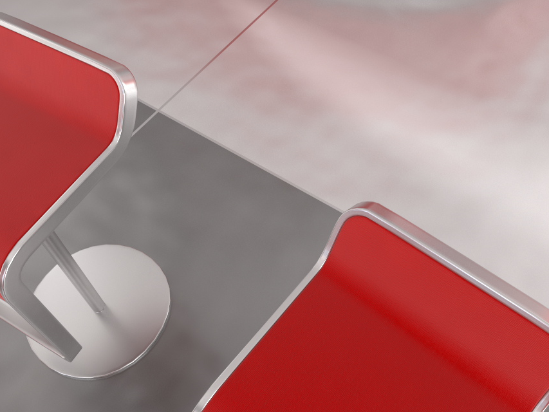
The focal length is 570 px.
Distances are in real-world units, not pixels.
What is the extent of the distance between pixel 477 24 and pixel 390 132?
0.73 m

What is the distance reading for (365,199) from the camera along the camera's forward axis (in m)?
1.90

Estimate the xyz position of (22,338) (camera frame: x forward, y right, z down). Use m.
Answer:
(1.69, -0.73, 0.38)

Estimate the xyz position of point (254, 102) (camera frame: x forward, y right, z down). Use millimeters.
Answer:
(2158, -75, -394)

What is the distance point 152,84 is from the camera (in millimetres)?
2224

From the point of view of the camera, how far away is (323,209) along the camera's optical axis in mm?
1889

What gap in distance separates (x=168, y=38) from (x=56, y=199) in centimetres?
149

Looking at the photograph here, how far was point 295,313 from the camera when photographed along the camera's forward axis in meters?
0.91

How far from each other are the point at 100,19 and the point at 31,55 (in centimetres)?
142

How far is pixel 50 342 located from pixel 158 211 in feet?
2.48

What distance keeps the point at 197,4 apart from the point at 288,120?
0.78 meters

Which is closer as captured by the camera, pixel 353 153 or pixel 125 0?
pixel 353 153

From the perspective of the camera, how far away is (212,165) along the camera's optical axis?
2002mm

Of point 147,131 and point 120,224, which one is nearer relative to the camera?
point 120,224

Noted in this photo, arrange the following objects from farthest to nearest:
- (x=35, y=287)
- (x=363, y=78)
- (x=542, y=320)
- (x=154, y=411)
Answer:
1. (x=363, y=78)
2. (x=35, y=287)
3. (x=154, y=411)
4. (x=542, y=320)

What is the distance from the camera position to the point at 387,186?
1930 millimetres

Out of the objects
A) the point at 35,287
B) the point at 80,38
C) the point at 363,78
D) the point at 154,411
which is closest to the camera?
the point at 154,411

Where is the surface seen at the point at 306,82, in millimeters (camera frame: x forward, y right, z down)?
(2205, 123, -479)

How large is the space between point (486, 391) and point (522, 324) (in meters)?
0.12

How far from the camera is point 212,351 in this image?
164 centimetres

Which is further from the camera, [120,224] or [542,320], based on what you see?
[120,224]

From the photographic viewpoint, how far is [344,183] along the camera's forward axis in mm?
1941

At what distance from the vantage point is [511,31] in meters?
2.33
